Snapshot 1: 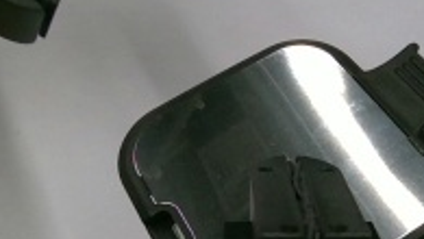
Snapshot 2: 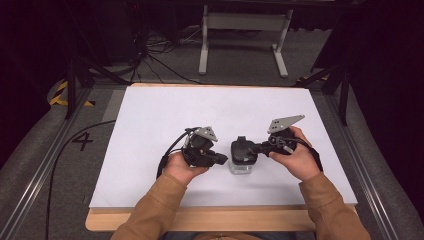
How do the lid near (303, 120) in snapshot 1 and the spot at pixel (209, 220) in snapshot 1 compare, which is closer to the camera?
spot at pixel (209, 220) in snapshot 1
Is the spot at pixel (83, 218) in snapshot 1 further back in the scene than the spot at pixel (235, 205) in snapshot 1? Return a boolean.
True
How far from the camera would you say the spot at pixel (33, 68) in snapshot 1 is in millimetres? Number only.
280
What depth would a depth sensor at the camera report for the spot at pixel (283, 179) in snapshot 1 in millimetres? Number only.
94
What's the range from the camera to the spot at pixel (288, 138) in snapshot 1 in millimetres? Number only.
119
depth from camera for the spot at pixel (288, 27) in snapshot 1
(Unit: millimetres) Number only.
267
